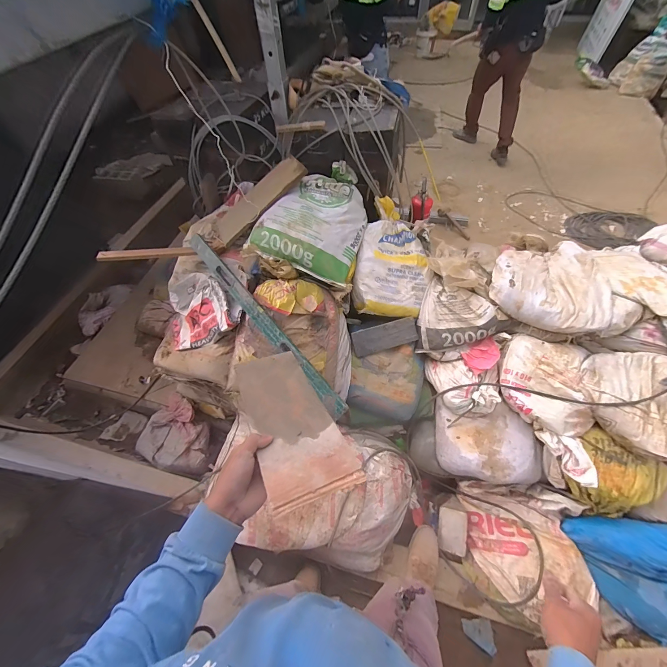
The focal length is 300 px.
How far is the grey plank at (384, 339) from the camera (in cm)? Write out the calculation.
Edge pixels: (351, 343), (416, 326)
True size ≈ 28.7 cm
Size in pixels = √((416 − 351)² + (343 − 326)²) = 67 px
Depth = focal length × true size ÷ size in pixels = 300 × 28.7 ÷ 67 = 128.5 cm
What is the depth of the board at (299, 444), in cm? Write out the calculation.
Edge pixels: (273, 354), (317, 499)
True size ≈ 26.1 cm
Size in pixels = √((317 − 273)² + (499 − 354)²) = 152 px
Depth = focal length × true size ÷ size in pixels = 300 × 26.1 ÷ 152 = 51.5 cm
